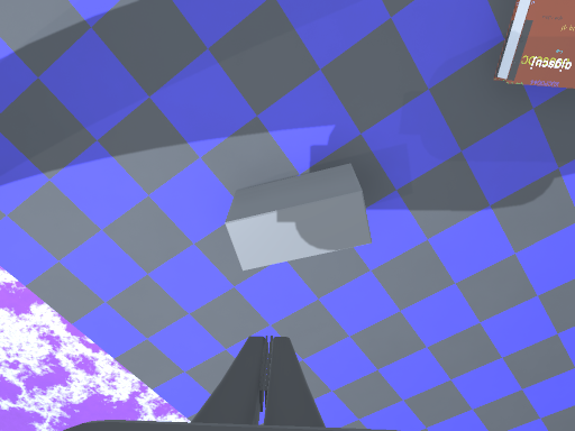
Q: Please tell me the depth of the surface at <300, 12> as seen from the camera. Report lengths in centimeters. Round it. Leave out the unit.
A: 24
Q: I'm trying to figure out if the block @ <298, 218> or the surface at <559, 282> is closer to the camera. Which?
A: block @ <298, 218>
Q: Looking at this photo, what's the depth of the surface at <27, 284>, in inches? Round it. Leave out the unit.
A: 13
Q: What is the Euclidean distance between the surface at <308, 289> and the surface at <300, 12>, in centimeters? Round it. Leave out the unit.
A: 21
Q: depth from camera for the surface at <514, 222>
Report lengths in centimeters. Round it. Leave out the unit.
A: 30
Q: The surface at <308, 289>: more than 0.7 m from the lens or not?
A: Nope
